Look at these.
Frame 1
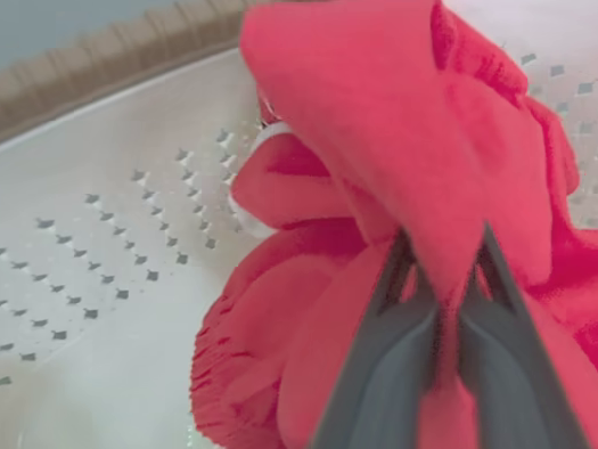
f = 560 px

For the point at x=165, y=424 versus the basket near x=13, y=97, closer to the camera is the basket near x=13, y=97.
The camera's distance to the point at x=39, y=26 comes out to 0.272 meters.
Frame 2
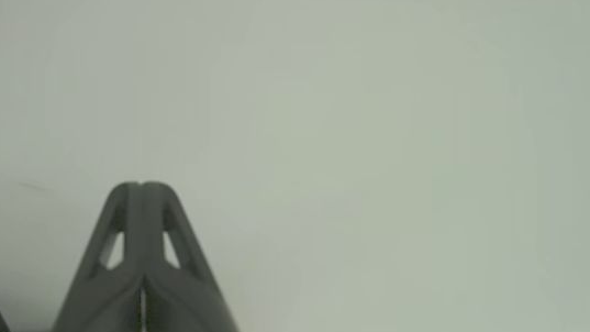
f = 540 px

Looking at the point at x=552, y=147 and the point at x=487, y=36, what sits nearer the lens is the point at x=487, y=36.
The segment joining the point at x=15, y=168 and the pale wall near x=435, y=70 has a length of 0.493 meters.
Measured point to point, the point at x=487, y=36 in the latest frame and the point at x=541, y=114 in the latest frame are 0.120 meters apart.
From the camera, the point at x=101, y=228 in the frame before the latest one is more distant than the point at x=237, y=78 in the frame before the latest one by 0.041 meters.
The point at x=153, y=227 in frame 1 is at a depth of 0.210 meters.
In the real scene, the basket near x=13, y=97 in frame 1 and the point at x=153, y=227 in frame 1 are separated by 0.092 meters, point to point.
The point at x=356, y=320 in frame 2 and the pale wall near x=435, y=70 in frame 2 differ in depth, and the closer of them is the pale wall near x=435, y=70 in frame 2.
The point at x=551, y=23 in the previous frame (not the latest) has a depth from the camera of 0.156 meters.
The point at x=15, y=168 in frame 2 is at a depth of 0.611 meters.
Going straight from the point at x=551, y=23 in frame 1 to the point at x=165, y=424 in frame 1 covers 0.210 meters.
